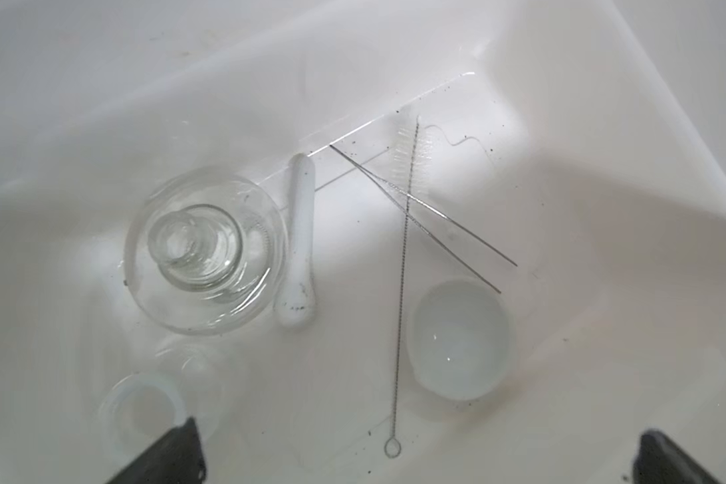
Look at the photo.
(1) Nudging the pestle sideways with fingers on its right side in the camera's view: toward the gripper or away from the gripper?
Solution: away from the gripper
(2) Would a sideways shift to the camera's left take the gripper away from or toward the pestle?
Solution: toward
